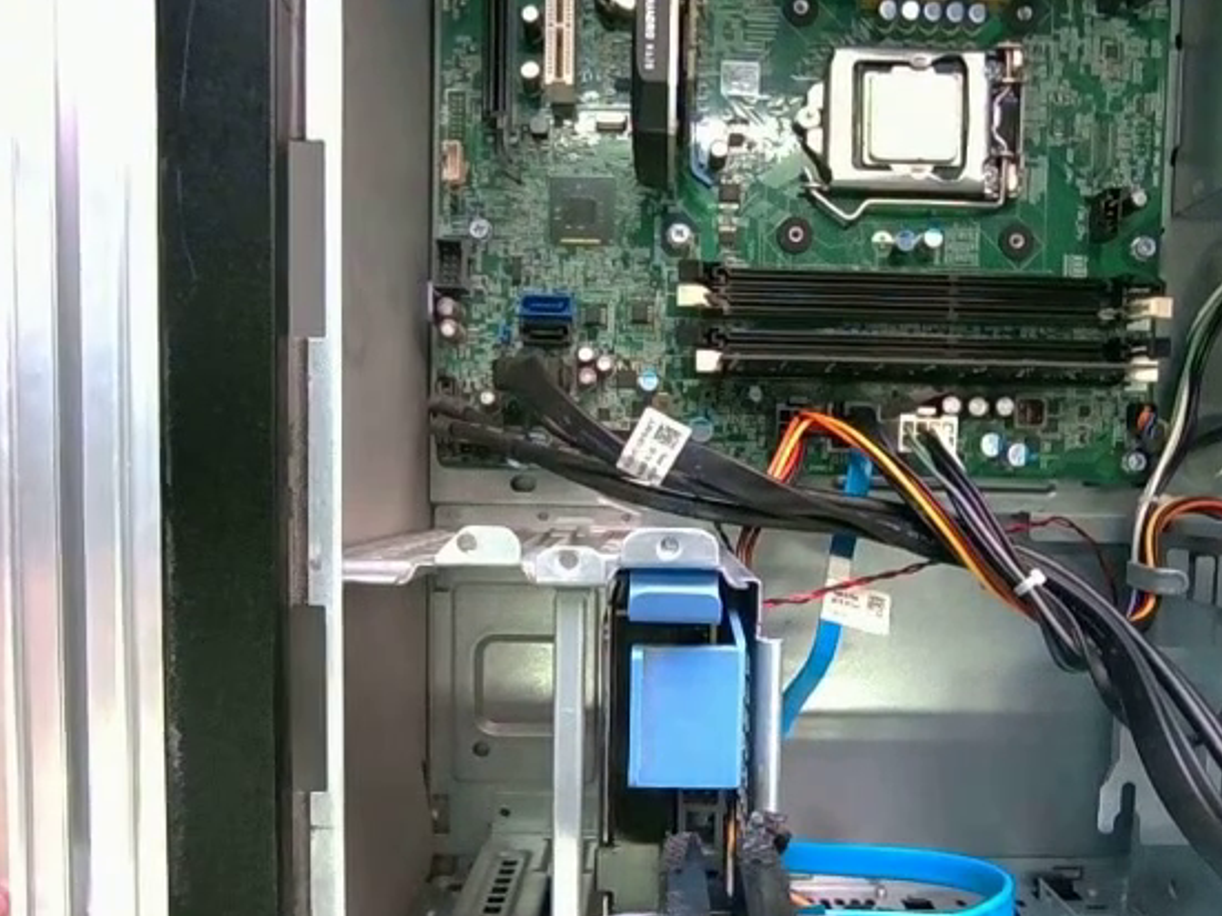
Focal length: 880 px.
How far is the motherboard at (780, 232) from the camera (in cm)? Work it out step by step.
True size ≈ 24.4 cm
Edge pixels: (434, 230), (1161, 236)
Apparent size = √((1161 - 434)² + (236 - 230)²) = 727 px
Depth = focal length × true size / apparent size = 880 × 24.4 / 727 = 29.5 cm
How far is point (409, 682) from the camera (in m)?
0.285
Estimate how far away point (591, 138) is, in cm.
28.9
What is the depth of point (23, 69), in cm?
30.4
